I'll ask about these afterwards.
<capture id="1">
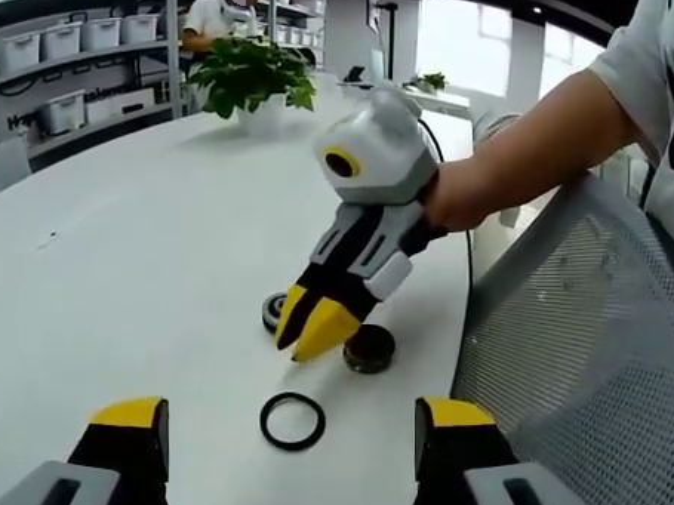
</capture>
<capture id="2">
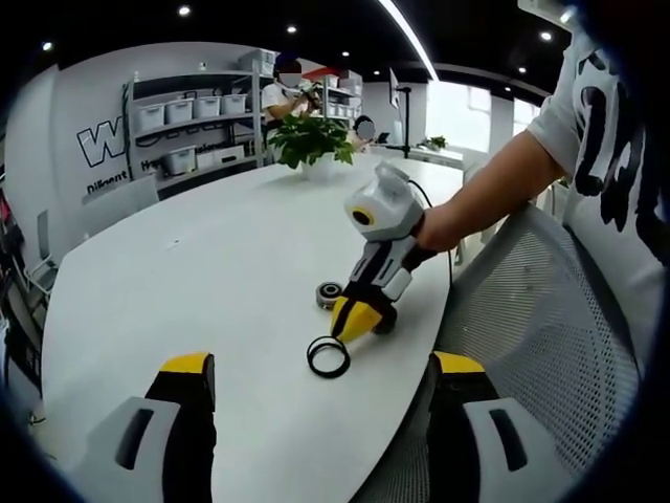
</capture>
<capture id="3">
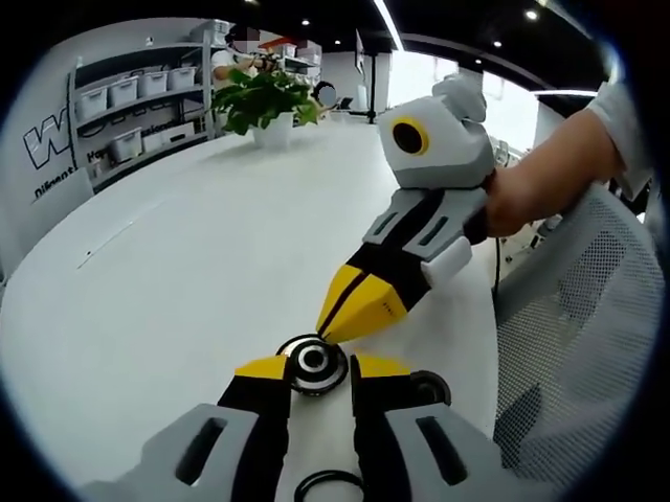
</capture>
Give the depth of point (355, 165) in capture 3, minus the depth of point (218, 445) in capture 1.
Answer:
35 cm
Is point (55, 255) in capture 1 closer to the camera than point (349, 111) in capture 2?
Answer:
yes
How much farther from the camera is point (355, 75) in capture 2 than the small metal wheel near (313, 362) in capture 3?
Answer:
349 cm
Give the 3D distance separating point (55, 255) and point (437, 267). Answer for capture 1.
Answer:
54 cm
